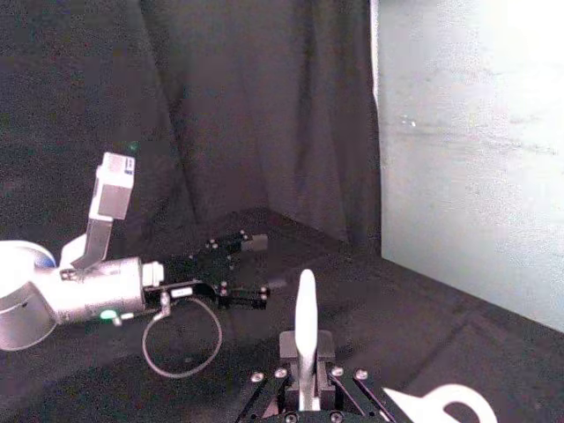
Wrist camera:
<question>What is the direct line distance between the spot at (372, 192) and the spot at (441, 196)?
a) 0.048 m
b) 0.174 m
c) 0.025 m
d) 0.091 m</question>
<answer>b)</answer>
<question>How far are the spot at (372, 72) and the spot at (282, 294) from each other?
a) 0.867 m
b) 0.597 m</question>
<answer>b)</answer>
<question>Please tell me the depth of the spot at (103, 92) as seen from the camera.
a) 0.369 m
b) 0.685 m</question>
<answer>b)</answer>
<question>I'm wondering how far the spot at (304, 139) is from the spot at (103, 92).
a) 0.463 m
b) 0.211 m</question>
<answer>a)</answer>
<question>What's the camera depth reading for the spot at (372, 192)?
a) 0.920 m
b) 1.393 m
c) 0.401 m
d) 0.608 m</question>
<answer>a)</answer>
